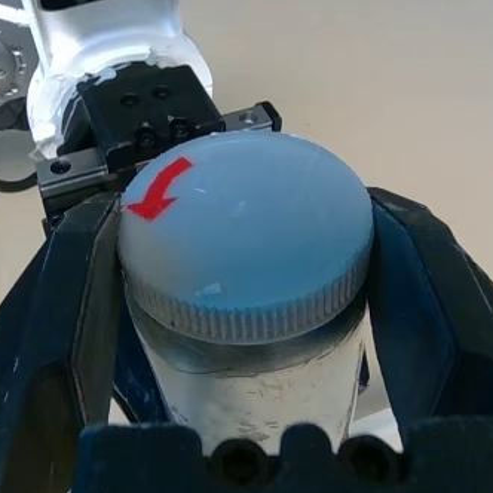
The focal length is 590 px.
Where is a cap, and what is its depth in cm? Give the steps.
Position in the image: (244, 244)
Opposite edges: (119, 237), (371, 237)
Size in the image = 371 - 119 = 252 px
Physical size ≈ 4.5 cm
Distance from the camera = focal length * physical size / size in the image = 590 * 4.5 / 252 = 10.5 cm
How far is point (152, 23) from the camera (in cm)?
19.7
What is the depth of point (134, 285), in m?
0.104
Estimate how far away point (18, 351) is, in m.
0.079
